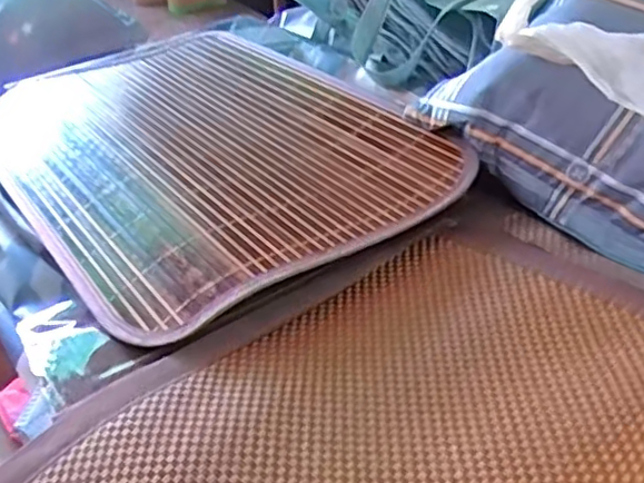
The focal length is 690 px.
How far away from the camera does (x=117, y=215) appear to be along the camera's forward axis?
670mm

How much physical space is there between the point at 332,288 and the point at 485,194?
8.53 inches

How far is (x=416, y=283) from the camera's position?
1.994 feet

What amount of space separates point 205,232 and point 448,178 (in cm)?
24.2

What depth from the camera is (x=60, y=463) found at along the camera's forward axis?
42.8cm

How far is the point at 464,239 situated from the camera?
2.113ft

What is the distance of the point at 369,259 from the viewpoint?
616 millimetres

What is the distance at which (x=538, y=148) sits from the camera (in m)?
0.65

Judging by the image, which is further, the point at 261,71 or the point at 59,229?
the point at 261,71

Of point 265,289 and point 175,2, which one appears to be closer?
point 265,289

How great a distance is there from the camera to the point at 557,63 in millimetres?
619

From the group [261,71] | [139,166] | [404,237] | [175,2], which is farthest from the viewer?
[175,2]

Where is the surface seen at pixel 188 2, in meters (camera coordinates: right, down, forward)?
(-0.483, -0.864, 2.461)

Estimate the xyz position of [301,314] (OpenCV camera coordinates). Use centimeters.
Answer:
(-1.7, 6.0, 56.3)

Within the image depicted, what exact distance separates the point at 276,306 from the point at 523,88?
0.31m

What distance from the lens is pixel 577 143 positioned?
64.7 cm

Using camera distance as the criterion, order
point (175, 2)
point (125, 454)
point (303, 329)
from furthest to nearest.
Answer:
point (175, 2) > point (303, 329) > point (125, 454)

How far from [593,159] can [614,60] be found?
3.60 inches

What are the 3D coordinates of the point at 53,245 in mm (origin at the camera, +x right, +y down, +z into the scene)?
(-273, 4, 685)

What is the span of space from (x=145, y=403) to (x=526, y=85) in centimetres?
43.9

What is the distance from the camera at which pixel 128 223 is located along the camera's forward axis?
65.2cm

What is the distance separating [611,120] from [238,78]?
56.7cm

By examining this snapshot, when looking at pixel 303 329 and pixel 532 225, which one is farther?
pixel 532 225
